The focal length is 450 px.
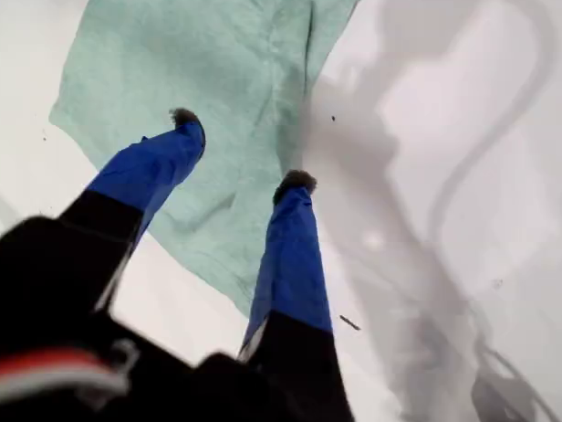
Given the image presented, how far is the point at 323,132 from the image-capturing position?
0.290 metres

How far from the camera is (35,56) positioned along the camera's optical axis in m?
0.403

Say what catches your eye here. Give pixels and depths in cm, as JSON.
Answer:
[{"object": "shirt", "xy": [233, 76], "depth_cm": 29.8}]

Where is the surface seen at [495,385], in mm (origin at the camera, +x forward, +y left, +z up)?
(272, -129, -104)

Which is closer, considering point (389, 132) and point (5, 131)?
point (389, 132)

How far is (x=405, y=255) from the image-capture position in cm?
28.1

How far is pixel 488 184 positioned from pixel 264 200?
146mm

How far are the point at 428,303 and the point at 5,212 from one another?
17.08 inches

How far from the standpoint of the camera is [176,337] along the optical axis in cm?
39.6

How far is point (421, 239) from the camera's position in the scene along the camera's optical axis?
0.899 feet

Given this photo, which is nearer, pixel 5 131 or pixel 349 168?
pixel 349 168

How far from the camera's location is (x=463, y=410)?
0.285 m

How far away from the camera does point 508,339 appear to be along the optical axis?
0.263 meters

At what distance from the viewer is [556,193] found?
237 mm

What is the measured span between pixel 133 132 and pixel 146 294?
144 millimetres

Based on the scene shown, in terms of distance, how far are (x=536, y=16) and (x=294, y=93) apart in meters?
0.135

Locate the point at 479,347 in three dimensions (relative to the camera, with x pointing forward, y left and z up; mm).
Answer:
(272, -119, -82)
